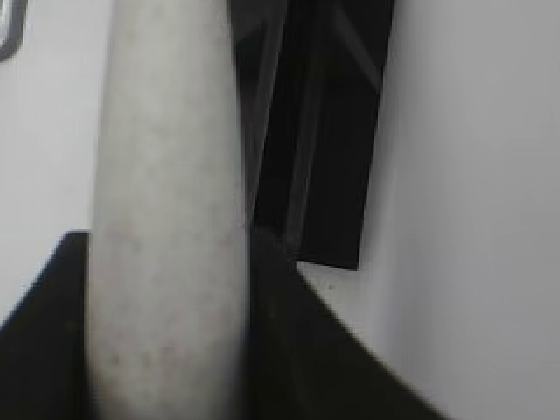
How much distance lies between the spot at pixel (177, 287) and the pale speckled handle at (172, 98), point to point, in centimetres? No need to be exact.
=> 2 cm
Estimate the distance from the camera to the black knife stand at (317, 65). I need it in centimetres. No need to be exact.
=> 25 cm
How do the pale speckled handle at (172, 98) and the spot at pixel (398, 28) compare, which is closer to the camera?
=> the pale speckled handle at (172, 98)
Depth reading at the spot at pixel (518, 235), in centimetres? No need to be exact.
=> 37 cm
Camera-wise, the spot at pixel (177, 287) or the spot at pixel (72, 119), which is closer?
=> the spot at pixel (177, 287)
Depth reading at the spot at pixel (392, 308), in centimetres? No need to be exact.
=> 37 cm
Report the point-to-point distance between the spot at pixel (518, 235) and the black knife stand at (317, 65). I need it in centimetres. No need to be exact.
=> 16 cm
